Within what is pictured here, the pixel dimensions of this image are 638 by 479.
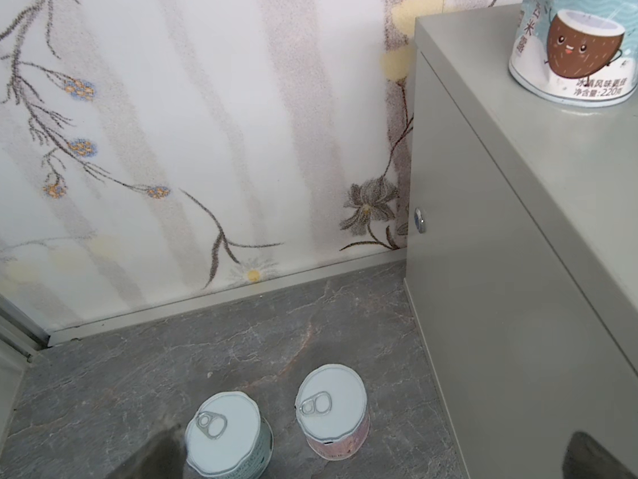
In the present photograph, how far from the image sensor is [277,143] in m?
0.472

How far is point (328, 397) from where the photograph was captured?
0.409 metres

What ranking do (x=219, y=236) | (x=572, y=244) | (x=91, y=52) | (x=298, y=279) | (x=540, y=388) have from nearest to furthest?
1. (x=572, y=244)
2. (x=540, y=388)
3. (x=91, y=52)
4. (x=219, y=236)
5. (x=298, y=279)

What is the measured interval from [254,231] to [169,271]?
0.443 feet

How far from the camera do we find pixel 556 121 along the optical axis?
7.44 inches

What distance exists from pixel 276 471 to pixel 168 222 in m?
0.310

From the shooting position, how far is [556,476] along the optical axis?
0.197m

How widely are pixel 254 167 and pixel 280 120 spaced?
2.69 inches

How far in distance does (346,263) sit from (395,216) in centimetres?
10.4

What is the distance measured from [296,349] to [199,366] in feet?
0.411

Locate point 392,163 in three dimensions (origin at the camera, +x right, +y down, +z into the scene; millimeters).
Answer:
(106, -99, 520)

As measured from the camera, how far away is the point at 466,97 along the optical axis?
0.224m

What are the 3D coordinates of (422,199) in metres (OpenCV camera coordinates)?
(0.106, -0.038, 0.374)

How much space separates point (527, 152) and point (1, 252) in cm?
58.3

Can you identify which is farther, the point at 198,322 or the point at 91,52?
the point at 198,322

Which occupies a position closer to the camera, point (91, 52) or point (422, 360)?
point (91, 52)

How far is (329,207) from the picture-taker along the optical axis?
1.813 ft

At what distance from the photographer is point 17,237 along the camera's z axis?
50.1 cm

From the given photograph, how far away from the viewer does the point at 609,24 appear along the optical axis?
0.539 ft

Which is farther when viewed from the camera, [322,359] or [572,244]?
[322,359]

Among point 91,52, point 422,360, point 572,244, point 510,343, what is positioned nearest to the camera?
point 572,244

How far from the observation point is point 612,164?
0.163 metres

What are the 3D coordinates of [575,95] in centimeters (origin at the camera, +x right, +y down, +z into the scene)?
(14.2, -7.5, 19.2)
